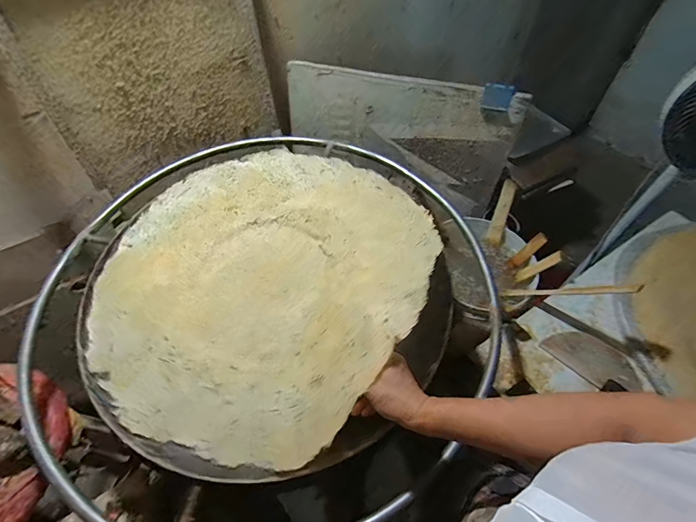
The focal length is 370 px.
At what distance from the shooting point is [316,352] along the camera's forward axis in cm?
57.5

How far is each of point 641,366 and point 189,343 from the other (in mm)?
884

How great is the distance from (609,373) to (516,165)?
86.6cm

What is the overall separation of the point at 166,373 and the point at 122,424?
0.276 ft

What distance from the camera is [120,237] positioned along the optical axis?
726 mm

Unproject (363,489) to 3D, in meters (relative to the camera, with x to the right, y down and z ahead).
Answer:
(0.043, 0.657, 1.075)

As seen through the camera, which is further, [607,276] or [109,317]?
[607,276]

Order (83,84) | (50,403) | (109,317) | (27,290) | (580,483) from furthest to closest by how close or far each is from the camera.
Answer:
(27,290) → (83,84) → (50,403) → (109,317) → (580,483)

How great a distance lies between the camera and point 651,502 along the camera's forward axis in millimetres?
237

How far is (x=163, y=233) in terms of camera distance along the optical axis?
0.732 meters

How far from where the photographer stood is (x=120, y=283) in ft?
2.173

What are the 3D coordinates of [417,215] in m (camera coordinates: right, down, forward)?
(0.128, -0.084, 0.689)

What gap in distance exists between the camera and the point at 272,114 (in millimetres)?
969

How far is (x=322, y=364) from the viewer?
1.822ft

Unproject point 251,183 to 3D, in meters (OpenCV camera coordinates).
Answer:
(-0.209, -0.167, 0.809)

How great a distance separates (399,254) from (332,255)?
0.424 feet

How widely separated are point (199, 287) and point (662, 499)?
0.635 meters

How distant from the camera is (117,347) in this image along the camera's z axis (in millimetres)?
600

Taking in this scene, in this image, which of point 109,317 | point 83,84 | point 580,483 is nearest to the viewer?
point 580,483

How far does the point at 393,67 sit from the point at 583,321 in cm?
91.4

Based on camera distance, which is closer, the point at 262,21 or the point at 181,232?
the point at 181,232

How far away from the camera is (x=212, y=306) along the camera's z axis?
64.1 cm

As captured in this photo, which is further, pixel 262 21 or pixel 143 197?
pixel 143 197
